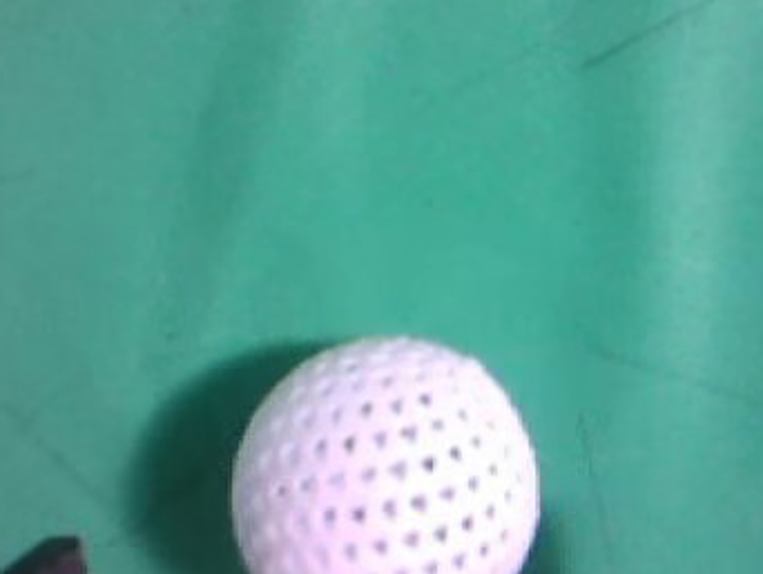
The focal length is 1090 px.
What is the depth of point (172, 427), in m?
0.17
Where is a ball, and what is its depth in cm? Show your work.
Location: (384, 501)
Edges: (233, 496), (538, 496)
Apparent span = 538 − 233 = 305 px
Actual span ≈ 3.9 cm
Depth = focal length × actual span ÷ apparent span = 1090 × 3.9 ÷ 305 = 13.9 cm
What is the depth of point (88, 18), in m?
0.16
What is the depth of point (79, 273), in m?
0.17
